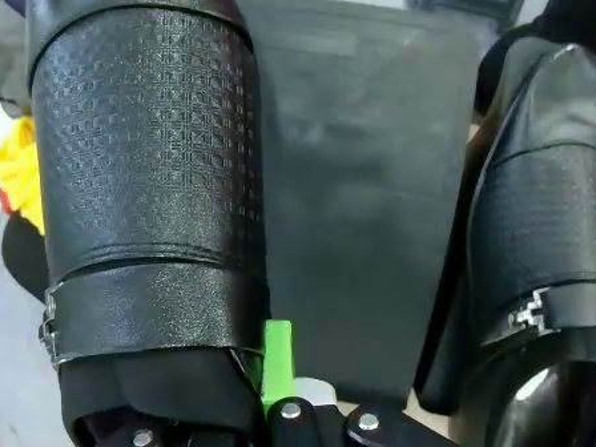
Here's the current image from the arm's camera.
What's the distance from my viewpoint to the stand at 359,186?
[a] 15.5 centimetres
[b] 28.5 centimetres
b
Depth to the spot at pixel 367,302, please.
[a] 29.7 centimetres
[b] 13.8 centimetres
a
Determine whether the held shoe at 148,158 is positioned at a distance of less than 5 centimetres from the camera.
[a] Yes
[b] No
b
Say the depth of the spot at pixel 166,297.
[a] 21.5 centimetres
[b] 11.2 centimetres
b
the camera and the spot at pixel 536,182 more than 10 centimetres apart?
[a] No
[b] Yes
b
